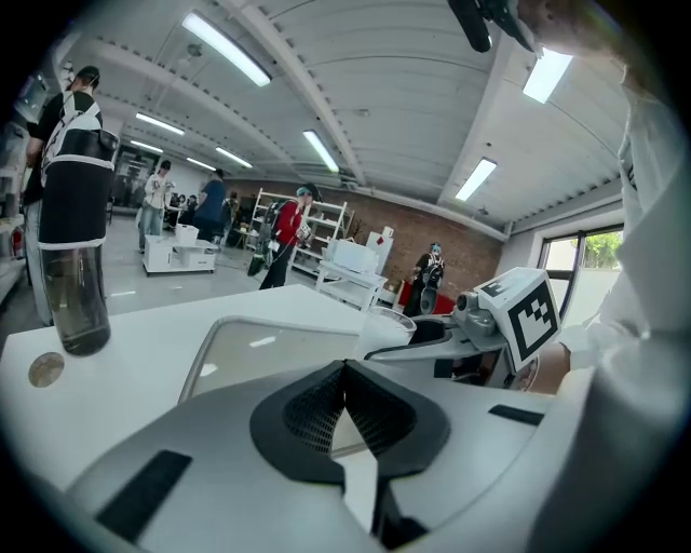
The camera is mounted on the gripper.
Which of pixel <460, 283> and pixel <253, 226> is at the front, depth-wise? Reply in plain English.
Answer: Pixel <460, 283>, by the look of it.
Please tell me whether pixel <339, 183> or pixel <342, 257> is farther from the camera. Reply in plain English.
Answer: Farther: pixel <339, 183>
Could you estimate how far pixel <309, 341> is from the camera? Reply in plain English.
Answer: Pixel <309, 341> sits about 0.32 metres away.
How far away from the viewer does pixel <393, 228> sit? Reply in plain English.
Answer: Somewhere near 3.80 metres.
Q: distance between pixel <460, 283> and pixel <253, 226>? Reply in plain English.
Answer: 5.87 metres or so.
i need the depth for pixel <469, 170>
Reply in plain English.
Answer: 1.94 metres.
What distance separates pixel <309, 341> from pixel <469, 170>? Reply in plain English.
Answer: It comes to 3.21 metres.
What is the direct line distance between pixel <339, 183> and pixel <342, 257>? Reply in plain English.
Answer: Straight line: 3.18 metres.
